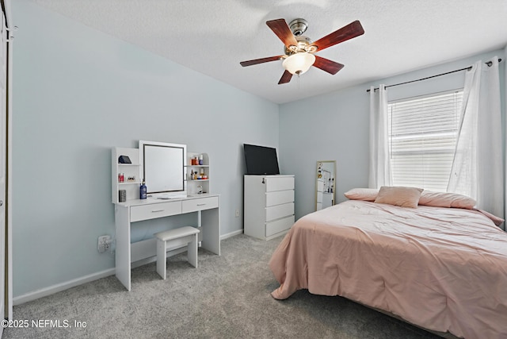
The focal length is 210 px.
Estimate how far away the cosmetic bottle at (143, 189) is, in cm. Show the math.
Edge pixels: (143, 180), (143, 199)
Actual size: about 21.6 cm
Size in the image = 199 - 180 = 19 px
Distance from the camera = focal length * actual size / size in the image = 210 * 21.6 / 19 = 238.7 cm
